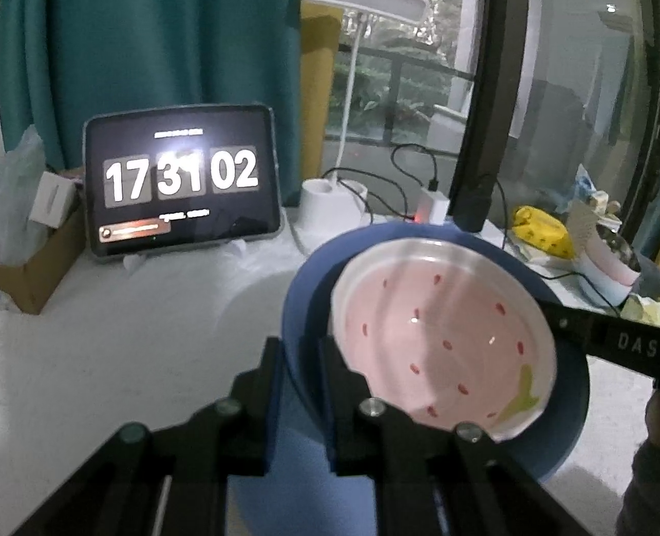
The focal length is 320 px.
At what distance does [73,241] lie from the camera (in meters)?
0.284

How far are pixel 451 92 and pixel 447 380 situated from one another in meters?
0.573

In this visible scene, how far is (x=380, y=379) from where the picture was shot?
0.160 m

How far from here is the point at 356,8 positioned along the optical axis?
259mm

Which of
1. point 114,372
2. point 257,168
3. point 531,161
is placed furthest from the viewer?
point 531,161

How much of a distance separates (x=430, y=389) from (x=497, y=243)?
0.396 meters

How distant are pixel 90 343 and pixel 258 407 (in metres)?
0.247

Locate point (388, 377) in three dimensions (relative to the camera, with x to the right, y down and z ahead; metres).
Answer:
(0.032, 0.059, 0.162)

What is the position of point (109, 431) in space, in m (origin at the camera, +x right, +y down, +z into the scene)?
(-0.158, 0.122, 0.166)

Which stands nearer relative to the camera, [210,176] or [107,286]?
[107,286]

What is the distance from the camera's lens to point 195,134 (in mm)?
333

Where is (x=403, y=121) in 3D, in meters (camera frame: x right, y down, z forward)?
(0.147, -0.280, 0.549)

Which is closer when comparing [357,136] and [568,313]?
[568,313]

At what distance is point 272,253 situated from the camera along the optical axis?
0.383m

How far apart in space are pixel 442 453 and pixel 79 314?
33.2 cm

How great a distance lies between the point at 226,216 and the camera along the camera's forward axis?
363 millimetres

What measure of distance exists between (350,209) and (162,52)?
330 mm

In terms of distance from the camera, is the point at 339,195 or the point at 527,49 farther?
the point at 527,49

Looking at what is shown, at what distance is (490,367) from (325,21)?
396 mm

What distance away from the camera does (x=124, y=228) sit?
0.305 metres

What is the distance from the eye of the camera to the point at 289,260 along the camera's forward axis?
37.6cm

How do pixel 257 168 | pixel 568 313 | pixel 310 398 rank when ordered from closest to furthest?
pixel 310 398
pixel 568 313
pixel 257 168

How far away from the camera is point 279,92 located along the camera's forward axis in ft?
1.154
